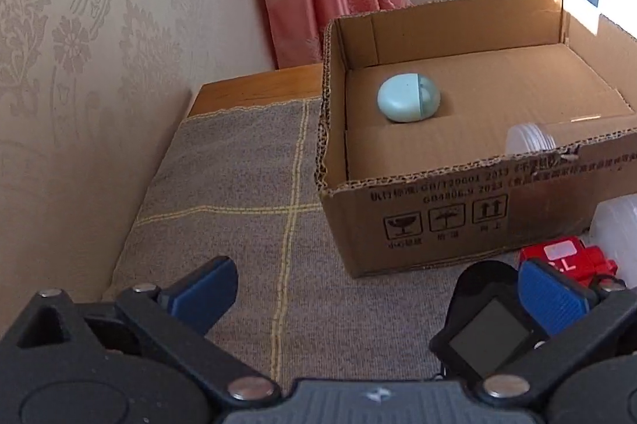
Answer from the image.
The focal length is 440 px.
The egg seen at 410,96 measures 5.1 centimetres across.
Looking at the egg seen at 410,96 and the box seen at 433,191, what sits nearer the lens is the box.
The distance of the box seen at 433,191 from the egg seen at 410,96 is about 14.0 centimetres.
